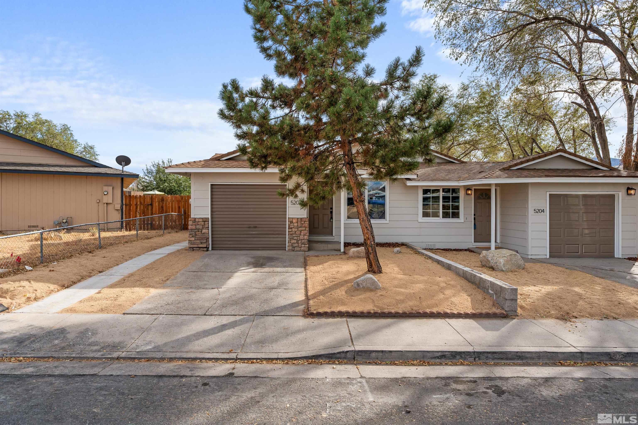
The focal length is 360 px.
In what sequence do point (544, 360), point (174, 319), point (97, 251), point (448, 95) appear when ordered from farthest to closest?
point (448, 95), point (97, 251), point (174, 319), point (544, 360)

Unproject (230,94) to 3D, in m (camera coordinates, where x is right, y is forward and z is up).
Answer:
(-1.77, 7.23, 2.36)

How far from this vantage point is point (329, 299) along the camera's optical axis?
640 cm

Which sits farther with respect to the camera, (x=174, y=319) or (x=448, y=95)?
(x=448, y=95)

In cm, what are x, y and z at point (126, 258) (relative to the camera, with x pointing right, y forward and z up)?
(-540, 1016, -128)

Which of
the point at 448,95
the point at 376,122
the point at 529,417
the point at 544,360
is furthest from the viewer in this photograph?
the point at 448,95

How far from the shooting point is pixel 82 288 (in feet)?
23.5

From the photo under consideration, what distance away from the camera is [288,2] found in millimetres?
8797

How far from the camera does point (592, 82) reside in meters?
16.8

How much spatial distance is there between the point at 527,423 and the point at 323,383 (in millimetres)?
1888

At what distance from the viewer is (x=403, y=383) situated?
3.88m

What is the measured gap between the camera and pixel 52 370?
4.09m

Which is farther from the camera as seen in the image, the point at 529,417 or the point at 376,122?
the point at 376,122

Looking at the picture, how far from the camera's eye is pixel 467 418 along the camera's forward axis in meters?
3.18

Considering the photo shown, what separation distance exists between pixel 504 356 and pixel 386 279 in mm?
2997

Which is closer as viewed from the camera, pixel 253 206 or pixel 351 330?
pixel 351 330

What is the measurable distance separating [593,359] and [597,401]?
1279mm

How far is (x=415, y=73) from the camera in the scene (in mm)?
7449

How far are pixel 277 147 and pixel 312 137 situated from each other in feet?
2.50

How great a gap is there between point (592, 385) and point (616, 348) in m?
1.21

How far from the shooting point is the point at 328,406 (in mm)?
3369

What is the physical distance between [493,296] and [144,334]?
18.4 feet

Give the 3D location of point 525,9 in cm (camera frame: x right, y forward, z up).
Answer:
(811, 1426, 801)
